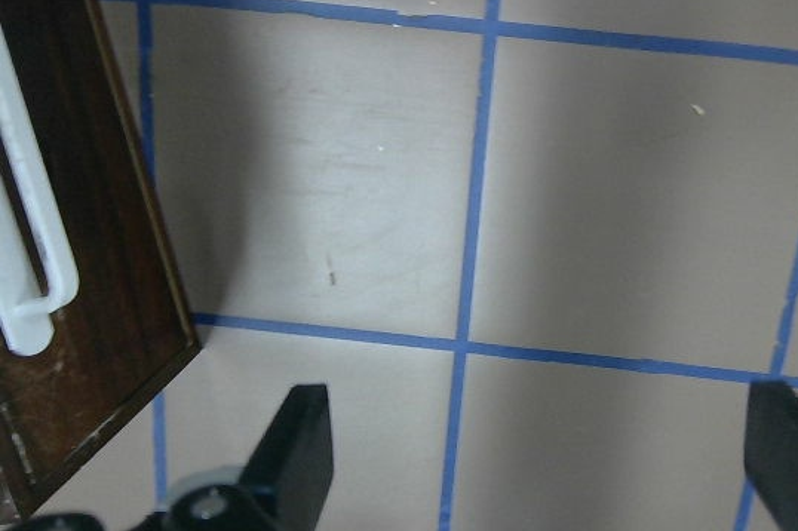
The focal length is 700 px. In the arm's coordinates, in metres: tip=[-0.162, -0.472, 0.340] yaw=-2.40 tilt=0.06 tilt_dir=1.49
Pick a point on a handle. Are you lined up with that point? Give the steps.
Handle: at (24, 309)
Going straight down, the gripper lands at: (535, 167)
Offset right in the picture ≈ -0.257 m
Offset up in the picture ≈ -0.044 m
Picture right, in the arm's axes = (cos(yaw), sin(yaw)) = (cos(-2.40), sin(-2.40)) = (-0.737, -0.675)
Picture up, in the arm's axes = (-sin(yaw), cos(yaw)) = (0.675, -0.737)
Move = offset right × picture right + offset up × picture up = -0.257 × (-0.737, -0.675) + (-0.044) × (0.675, -0.737) = (0.160, 0.206) m
New position = tip + move = (-0.162, -0.472) + (0.160, 0.206) = (-0.002, -0.266) m
Distance to move = √(0.160² + 0.206²) = 0.261 m
Lined up (within 0.02 m)? 0.261 ≥ 0.02, so no
